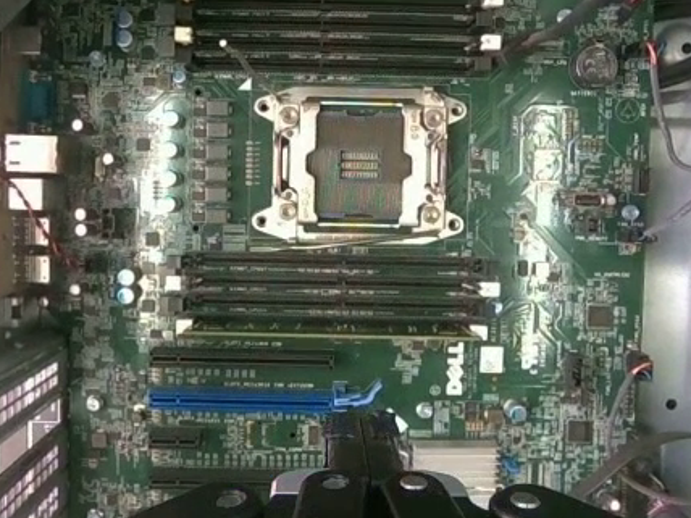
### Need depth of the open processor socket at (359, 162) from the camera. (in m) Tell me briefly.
0.311 m or so.

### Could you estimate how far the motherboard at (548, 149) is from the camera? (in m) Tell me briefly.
Around 0.318 m.

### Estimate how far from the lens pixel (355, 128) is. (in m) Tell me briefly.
0.310 m, roughly.

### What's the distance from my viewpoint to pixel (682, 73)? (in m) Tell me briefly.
Depth: 0.329 m.

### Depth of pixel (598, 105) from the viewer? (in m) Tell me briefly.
It's roughly 0.317 m from the lens.

